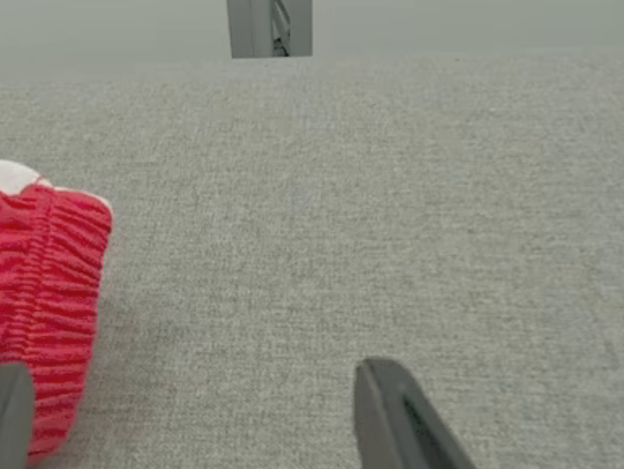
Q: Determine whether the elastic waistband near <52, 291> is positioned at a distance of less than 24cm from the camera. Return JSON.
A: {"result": true}
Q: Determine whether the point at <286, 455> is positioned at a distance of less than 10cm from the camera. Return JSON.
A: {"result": false}
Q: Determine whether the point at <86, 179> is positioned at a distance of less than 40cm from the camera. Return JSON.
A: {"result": true}
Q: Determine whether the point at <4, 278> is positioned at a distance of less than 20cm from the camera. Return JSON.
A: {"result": true}
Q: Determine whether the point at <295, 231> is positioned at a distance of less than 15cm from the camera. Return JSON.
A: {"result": false}
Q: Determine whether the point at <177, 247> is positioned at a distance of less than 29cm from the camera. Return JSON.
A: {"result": true}
